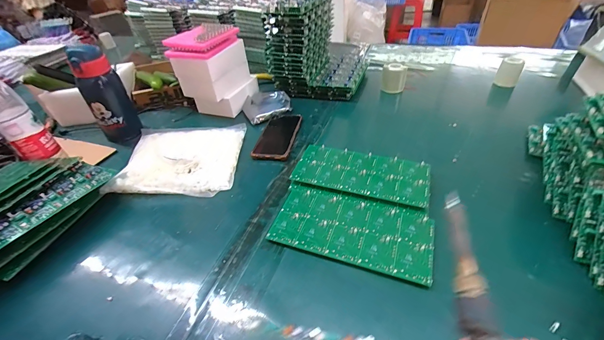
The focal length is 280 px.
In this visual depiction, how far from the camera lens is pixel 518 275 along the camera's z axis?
35.4cm

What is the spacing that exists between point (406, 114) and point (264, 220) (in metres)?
0.437

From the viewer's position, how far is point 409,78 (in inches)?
32.26

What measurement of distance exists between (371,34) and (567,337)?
2251 millimetres

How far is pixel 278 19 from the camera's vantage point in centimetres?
70.5

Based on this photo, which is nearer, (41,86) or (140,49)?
(41,86)

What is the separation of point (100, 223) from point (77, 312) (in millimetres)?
153

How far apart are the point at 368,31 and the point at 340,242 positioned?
2.156 meters

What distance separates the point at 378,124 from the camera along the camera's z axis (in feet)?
2.100

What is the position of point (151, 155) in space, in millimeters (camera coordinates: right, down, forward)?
(-288, -28, 542)

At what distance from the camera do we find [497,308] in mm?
328

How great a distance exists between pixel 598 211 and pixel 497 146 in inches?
8.40

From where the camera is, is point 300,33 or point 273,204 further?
point 300,33

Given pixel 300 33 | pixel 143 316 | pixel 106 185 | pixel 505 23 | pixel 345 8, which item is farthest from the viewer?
pixel 345 8

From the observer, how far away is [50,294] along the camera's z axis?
377mm

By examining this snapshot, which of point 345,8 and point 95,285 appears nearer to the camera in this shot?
point 95,285

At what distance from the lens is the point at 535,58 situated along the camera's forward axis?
0.847 metres

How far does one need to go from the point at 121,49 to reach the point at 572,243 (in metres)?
1.933

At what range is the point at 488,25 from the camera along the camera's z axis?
166.2 centimetres

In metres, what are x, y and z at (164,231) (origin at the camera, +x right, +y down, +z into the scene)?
(-0.213, 0.096, 0.439)

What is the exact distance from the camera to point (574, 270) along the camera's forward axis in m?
0.351

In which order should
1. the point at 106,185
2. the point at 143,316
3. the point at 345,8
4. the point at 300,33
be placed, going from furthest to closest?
the point at 345,8, the point at 300,33, the point at 106,185, the point at 143,316

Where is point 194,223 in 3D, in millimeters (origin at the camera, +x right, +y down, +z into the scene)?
(-170, 86, 447)
